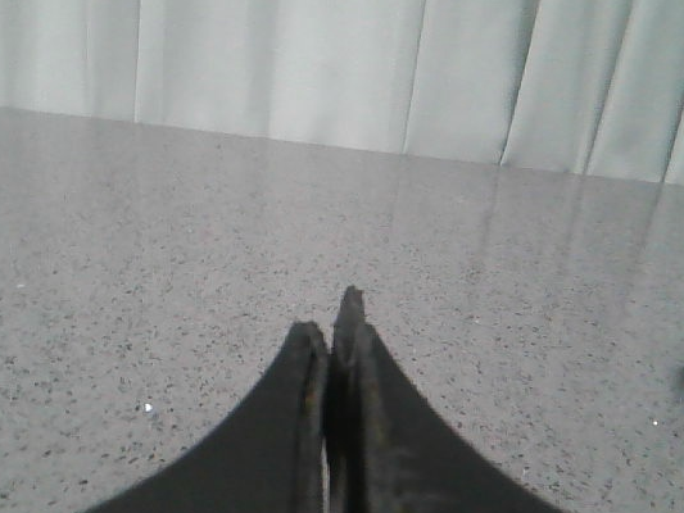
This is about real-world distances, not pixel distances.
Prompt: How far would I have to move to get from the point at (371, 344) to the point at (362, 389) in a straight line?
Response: 1.6 centimetres

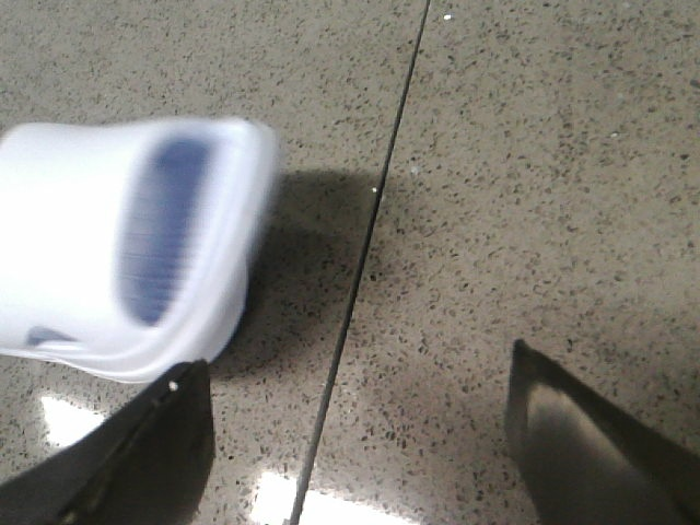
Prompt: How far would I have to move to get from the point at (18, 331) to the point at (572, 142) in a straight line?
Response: 23.4 centimetres

